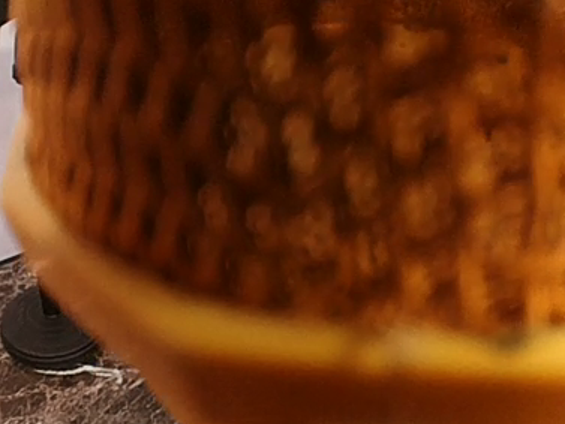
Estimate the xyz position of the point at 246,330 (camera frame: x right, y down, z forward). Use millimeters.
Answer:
(-3, 11, 46)

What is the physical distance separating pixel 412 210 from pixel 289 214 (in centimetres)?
1.0

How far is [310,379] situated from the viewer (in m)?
0.044

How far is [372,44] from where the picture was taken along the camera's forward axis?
39 millimetres

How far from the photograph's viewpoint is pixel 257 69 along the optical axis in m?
0.041

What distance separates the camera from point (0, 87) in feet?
1.549

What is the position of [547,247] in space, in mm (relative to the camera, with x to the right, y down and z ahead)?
(24, 3, 42)

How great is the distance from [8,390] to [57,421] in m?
0.058

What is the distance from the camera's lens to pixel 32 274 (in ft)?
1.711

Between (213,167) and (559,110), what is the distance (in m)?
0.030

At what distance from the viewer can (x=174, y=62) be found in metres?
0.042

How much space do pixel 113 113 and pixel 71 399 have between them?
16.35 inches

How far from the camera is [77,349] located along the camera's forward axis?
1.391ft

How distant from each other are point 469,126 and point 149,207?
0.096 ft

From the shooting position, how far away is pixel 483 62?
1.49 inches

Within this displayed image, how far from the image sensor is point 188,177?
4.5 centimetres

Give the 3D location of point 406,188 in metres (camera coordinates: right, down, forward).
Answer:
(0.010, -0.002, 0.041)
